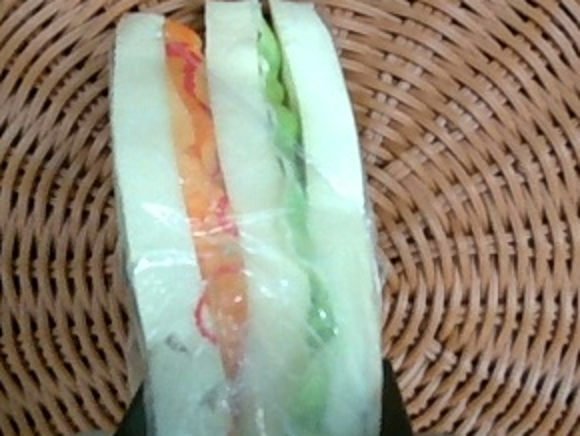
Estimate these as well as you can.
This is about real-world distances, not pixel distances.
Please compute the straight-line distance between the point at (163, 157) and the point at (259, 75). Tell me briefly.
0.026m or so.
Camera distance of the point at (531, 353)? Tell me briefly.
Estimated at 0.208m.
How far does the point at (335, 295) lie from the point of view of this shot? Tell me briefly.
Estimated at 0.137m.
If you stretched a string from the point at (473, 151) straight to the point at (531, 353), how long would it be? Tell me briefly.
Close to 0.057m.
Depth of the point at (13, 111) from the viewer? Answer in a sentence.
The point at (13, 111) sits about 0.206m away.
